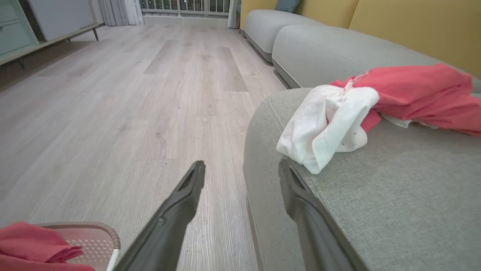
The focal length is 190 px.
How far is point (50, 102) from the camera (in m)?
1.01
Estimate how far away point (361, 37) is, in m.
1.02
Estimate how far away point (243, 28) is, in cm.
272.3
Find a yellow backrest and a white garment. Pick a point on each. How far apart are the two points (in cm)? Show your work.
Yellow backrest: at (431, 25), depth: about 95.9 cm
White garment: at (313, 138), depth: about 22.9 cm
Offset in the image plane: about 112.4 cm
Depth offset = 95.9 - 22.9 = 73.0 cm
Total distance = sqrt(offset in the image plane^2 + depth offset^2) = sqrt(112.4^2 + 73.0^2) = 134.0 cm
